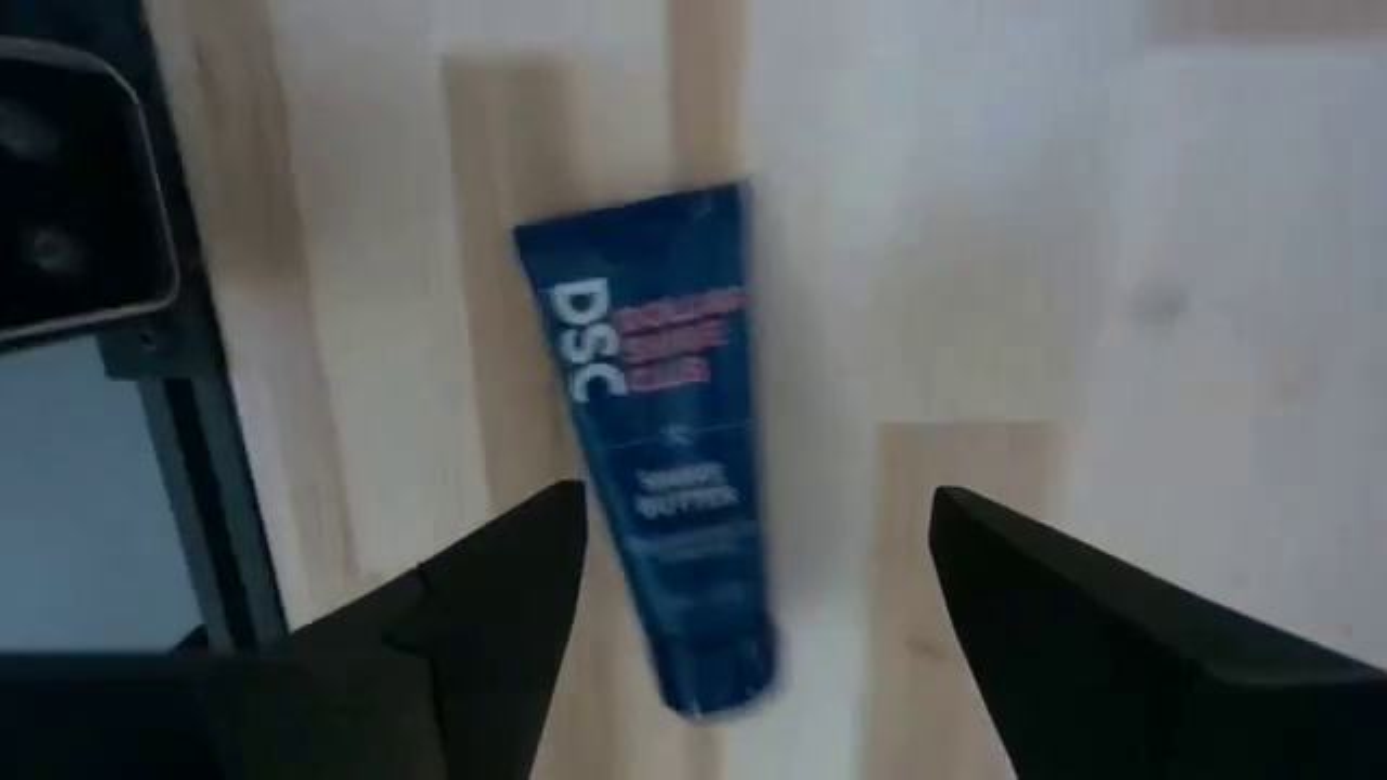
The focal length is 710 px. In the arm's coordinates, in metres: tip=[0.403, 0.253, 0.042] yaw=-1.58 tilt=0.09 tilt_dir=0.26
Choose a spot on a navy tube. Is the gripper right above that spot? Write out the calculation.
Navy tube: pixel (653, 451)
Where the gripper would land: (753, 453)
Error right in the picture ≈ -0.019 m
Error up in the picture ≈ 0.001 m
Picture right, in the arm's axes = (cos(yaw), sin(yaw)) = (cos(-1.58), sin(-1.58)) = (-0.009, -1.000)
Picture up, in the arm's axes = (-sin(yaw), cos(yaw)) = (1.000, -0.009)
Move = error right × picture right + error up × picture up = -0.019 × (-0.009, -1.000) + 0.001 × (1.000, -0.009) = (0.001, 0.019) m
New position = tip + move = (0.403, 0.253) + (0.001, 0.019) = (0.404, 0.272) m
Length of the move = √(0.001² + 0.019²) = 0.019 m
Lined up (within 0.02 m)? 0.019 < 0.02, so yes
